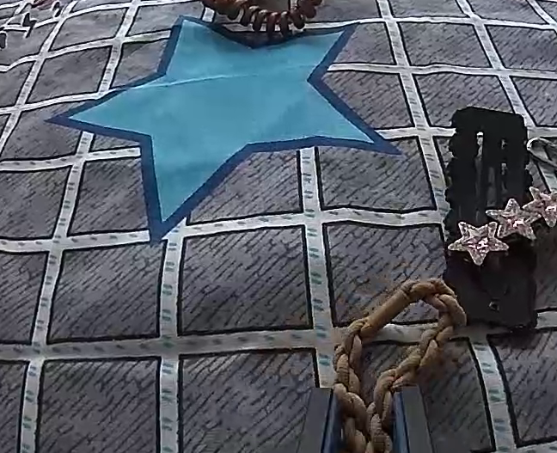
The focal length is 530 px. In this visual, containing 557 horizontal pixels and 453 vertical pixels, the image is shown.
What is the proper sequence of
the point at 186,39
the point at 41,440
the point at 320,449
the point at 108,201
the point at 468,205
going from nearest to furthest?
the point at 320,449 → the point at 41,440 → the point at 468,205 → the point at 108,201 → the point at 186,39

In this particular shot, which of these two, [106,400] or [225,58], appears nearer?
[106,400]

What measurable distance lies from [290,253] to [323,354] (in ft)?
0.111

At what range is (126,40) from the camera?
24.1 centimetres

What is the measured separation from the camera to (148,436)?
12.8cm

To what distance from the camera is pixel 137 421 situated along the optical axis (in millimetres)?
130

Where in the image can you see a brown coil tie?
(268, 3)

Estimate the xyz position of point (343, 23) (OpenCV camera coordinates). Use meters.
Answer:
(0.028, -0.095, 0.235)

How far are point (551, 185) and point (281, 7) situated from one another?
0.492ft

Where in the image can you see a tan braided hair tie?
(393, 368)

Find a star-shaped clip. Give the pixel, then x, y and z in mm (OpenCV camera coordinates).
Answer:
(504,226), at (66, -1, 145)

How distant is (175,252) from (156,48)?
4.66 inches

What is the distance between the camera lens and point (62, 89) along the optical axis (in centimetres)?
22.5

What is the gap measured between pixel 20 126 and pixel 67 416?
0.440 feet

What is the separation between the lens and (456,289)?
14.2cm

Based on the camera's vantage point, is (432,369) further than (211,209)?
No

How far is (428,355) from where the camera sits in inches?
5.08

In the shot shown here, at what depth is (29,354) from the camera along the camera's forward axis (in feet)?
0.475

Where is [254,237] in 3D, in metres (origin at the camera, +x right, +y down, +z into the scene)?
(-0.007, 0.003, 0.162)

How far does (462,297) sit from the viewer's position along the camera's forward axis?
14.0 cm
